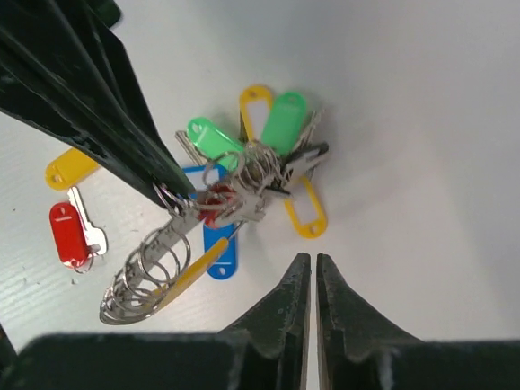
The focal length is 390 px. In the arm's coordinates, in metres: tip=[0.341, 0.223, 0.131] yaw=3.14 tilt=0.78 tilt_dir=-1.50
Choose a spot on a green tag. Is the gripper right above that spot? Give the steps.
Green tag: at (286, 121)
Spot straight below the gripper: (326, 220)
Offset right in the image ≈ -0.024 m
Offset up in the image ≈ 0.065 m
Image right, in the arm's axes = (cos(yaw), sin(yaw)) = (cos(3.14), sin(3.14)) = (-1.000, 0.002)
Image up, in the arm's axes = (-sin(yaw), cos(yaw)) = (-0.002, -1.000)
Move = offset right × image right + offset up × image up = -0.024 × (-1.000, 0.002) + 0.065 × (-0.002, -1.000) = (0.024, -0.065) m
Target = tip + move = (0.341, 0.223) + (0.024, -0.065) = (0.365, 0.158) m
Length of the move = √(0.024² + (-0.065)²) = 0.069 m
Lined up (within 0.02 m)? 0.069 ≥ 0.02, so no
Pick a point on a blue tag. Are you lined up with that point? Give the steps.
Blue tag: at (222, 271)
Spot straight below the gripper: (326, 220)
Offset right in the image ≈ -0.077 m
Offset up in the image ≈ -0.038 m
Image right, in the arm's axes = (cos(yaw), sin(yaw)) = (cos(3.14), sin(3.14)) = (-1.000, 0.002)
Image up, in the arm's axes = (-sin(yaw), cos(yaw)) = (-0.002, -1.000)
Move = offset right × image right + offset up × image up = -0.077 × (-1.000, 0.002) + (-0.038) × (-0.002, -1.000) = (0.077, 0.038) m
Target = tip + move = (0.341, 0.223) + (0.077, 0.038) = (0.418, 0.261) m
Length of the move = √(0.077² + 0.038²) = 0.086 m
Lined up (within 0.02 m)? 0.086 ≥ 0.02, so no
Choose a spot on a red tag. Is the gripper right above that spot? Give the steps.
Red tag: at (63, 213)
Spot straight below the gripper: (326, 220)
Offset right in the image ≈ -0.193 m
Offset up in the image ≈ 0.005 m
Image right, in the arm's axes = (cos(yaw), sin(yaw)) = (cos(3.14), sin(3.14)) = (-1.000, 0.002)
Image up, in the arm's axes = (-sin(yaw), cos(yaw)) = (-0.002, -1.000)
Move = offset right × image right + offset up × image up = -0.193 × (-1.000, 0.002) + 0.005 × (-0.002, -1.000) = (0.193, -0.005) m
Target = tip + move = (0.341, 0.223) + (0.193, -0.005) = (0.534, 0.218) m
Length of the move = √(0.193² + (-0.005)²) = 0.193 m
Lined up (within 0.02 m)? 0.193 ≥ 0.02, so no
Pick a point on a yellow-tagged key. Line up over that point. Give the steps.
Yellow-tagged key: at (74, 165)
Spot straight below the gripper: (326, 220)
Offset right in the image ≈ -0.180 m
Offset up in the image ≈ 0.040 m
Image right, in the arm's axes = (cos(yaw), sin(yaw)) = (cos(3.14), sin(3.14)) = (-1.000, 0.002)
Image up, in the arm's axes = (-sin(yaw), cos(yaw)) = (-0.002, -1.000)
Move = offset right × image right + offset up × image up = -0.180 × (-1.000, 0.002) + 0.040 × (-0.002, -1.000) = (0.180, -0.040) m
Target = tip + move = (0.341, 0.223) + (0.180, -0.040) = (0.521, 0.183) m
Length of the move = √(0.180² + (-0.040)²) = 0.184 m
Lined up to begin with (within 0.02 m)? 0.184 ≥ 0.02, so no
